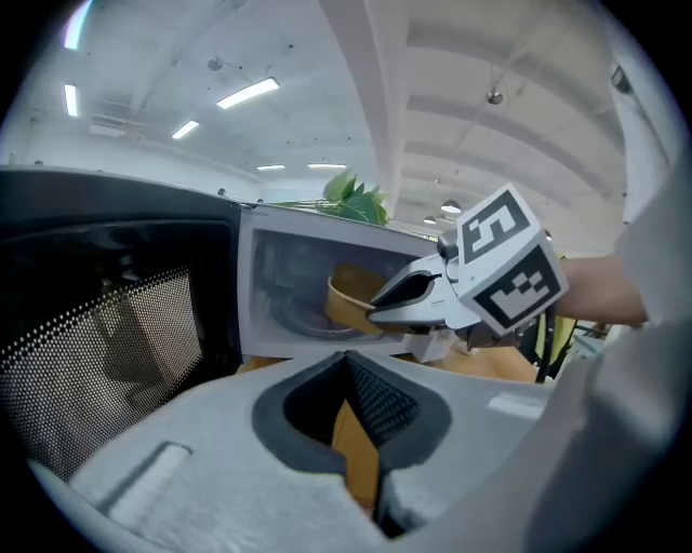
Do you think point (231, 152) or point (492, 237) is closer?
point (492, 237)

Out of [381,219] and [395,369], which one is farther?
[381,219]

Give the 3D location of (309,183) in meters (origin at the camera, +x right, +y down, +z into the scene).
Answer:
(-1.188, -3.035, 5.068)

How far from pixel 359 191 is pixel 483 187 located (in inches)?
228.60

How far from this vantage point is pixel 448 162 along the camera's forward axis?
333.2 centimetres

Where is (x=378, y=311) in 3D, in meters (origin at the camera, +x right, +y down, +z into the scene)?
(0.040, 0.046, 0.188)

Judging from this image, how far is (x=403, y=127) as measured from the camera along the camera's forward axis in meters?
2.707

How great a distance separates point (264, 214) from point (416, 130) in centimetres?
419.3

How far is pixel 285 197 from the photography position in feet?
17.512

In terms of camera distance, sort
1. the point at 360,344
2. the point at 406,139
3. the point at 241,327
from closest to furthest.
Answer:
the point at 241,327 → the point at 360,344 → the point at 406,139

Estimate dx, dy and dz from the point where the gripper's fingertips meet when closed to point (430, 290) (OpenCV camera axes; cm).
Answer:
(7.8, -3.6, 4.2)

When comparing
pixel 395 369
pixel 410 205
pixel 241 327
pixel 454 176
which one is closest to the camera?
pixel 395 369

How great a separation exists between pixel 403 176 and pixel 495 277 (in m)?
5.782

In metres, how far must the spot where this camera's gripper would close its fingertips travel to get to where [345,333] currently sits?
0.203

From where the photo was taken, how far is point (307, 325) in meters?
0.306

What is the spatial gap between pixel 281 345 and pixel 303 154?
581.4 centimetres

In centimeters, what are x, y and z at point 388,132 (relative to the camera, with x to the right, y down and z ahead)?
(45.7, -147.0, 136.8)

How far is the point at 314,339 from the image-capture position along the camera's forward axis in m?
0.280

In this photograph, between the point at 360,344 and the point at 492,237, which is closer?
the point at 492,237

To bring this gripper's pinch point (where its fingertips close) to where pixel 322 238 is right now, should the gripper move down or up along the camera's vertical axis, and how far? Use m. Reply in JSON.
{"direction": "up", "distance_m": 0.100}

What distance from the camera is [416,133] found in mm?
2769

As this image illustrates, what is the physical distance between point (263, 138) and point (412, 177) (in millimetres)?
4673

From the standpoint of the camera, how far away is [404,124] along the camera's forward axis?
2593 millimetres

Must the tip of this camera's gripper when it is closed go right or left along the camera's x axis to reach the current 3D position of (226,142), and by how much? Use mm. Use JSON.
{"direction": "left", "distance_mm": 3532}

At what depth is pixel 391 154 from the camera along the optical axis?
6.251 feet

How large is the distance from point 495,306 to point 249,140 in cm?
605.1

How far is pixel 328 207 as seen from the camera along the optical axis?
32.2 centimetres
